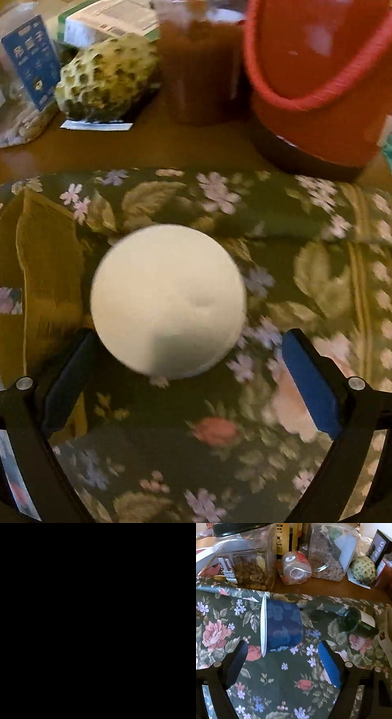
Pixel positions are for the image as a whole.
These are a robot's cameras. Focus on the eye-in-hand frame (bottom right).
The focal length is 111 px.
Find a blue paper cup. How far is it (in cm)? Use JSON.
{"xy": [282, 627], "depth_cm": 10.2}
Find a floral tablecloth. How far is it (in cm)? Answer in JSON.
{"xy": [210, 623], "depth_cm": 16.4}
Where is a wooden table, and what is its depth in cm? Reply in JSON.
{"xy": [318, 587], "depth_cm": 20.7}
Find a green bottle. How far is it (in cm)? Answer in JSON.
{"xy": [354, 621], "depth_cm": 13.9}
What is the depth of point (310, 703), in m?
0.11
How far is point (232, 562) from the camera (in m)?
0.13
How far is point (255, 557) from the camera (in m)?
0.14
